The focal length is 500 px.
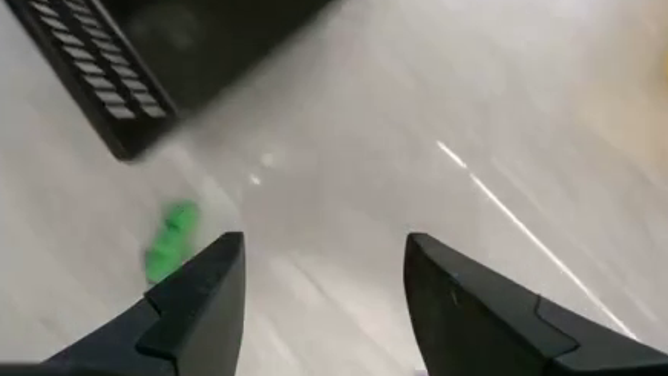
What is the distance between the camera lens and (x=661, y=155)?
20.7 cm

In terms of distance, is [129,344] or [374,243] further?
[374,243]

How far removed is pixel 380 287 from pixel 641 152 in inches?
4.59

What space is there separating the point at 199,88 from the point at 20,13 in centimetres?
7.2

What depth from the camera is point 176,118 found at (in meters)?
0.16

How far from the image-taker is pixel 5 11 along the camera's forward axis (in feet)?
0.70

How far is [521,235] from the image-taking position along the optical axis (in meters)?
0.21

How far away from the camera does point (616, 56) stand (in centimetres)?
20.6

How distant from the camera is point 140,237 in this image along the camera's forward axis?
0.706ft

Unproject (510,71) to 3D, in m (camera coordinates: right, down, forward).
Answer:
(0.071, -0.047, 0.208)

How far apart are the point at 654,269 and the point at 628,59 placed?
84 millimetres

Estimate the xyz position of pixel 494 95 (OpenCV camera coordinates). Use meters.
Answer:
(0.065, -0.038, 0.209)

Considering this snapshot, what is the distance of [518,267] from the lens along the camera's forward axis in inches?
8.31

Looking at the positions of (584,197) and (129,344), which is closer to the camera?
(129,344)

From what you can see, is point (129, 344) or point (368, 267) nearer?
point (129, 344)

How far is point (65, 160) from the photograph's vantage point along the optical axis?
215 millimetres

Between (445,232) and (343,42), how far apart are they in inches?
3.53

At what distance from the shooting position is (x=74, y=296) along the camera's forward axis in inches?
8.54

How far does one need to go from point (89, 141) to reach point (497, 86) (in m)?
0.18

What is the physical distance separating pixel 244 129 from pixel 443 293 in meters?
0.14

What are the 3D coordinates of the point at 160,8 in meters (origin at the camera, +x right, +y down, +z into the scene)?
(-0.075, -0.078, 0.208)
